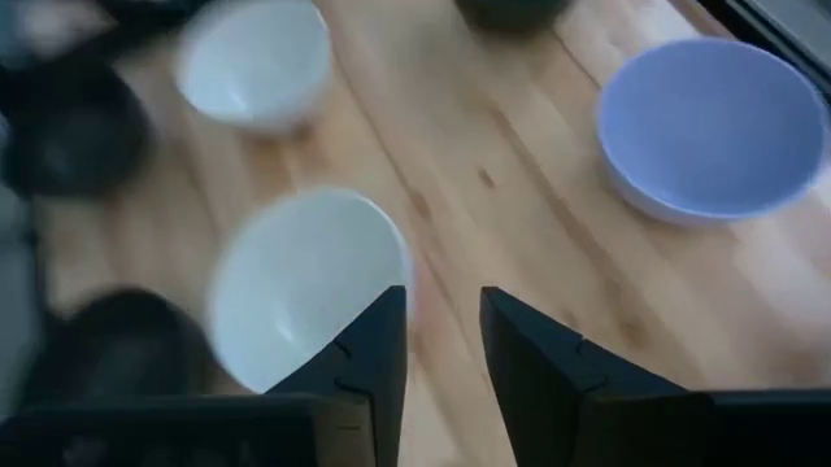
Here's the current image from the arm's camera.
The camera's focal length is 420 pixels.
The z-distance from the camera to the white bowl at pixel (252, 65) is 456 mm.
